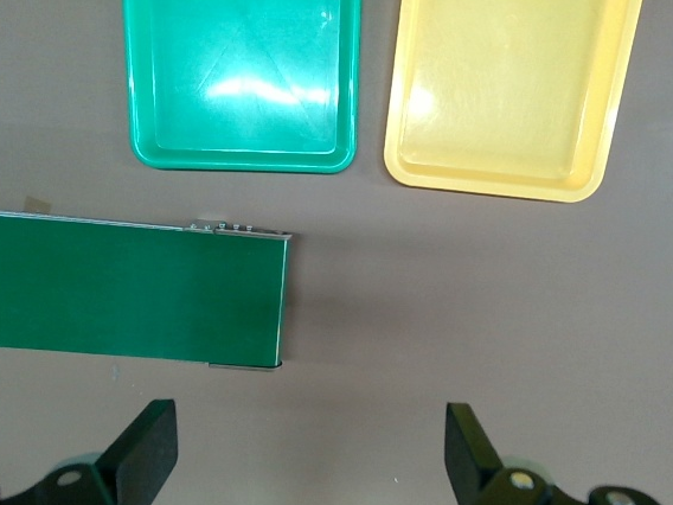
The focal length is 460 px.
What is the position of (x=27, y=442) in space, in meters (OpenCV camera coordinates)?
(-0.413, 0.254, 0.619)

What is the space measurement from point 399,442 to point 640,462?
35.5cm

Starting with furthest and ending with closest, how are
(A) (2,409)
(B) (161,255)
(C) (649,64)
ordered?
1. (A) (2,409)
2. (C) (649,64)
3. (B) (161,255)

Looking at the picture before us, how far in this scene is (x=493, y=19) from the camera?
0.517 metres

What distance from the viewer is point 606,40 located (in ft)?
1.695

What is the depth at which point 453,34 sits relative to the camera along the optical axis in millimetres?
519

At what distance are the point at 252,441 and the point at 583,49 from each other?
64.8 centimetres

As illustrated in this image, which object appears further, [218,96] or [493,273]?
[493,273]

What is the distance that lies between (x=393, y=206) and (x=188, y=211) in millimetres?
249

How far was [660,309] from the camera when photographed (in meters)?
0.600

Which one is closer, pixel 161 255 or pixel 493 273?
pixel 161 255

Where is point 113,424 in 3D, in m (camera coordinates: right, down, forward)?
(-0.298, 0.231, 0.616)

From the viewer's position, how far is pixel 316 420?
623mm

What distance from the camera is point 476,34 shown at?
1.706 ft

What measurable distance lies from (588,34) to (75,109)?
602mm

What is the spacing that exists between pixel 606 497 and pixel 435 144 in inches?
19.29

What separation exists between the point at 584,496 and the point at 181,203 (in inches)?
27.48

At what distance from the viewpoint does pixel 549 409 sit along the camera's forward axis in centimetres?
62.9

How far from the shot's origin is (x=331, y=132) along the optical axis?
0.541 metres

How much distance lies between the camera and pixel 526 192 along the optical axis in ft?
1.775

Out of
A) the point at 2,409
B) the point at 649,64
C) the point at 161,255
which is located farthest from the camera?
the point at 2,409

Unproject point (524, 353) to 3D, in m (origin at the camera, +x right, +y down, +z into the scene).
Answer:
(0.252, 0.136, 0.609)

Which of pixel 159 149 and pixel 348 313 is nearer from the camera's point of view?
pixel 159 149
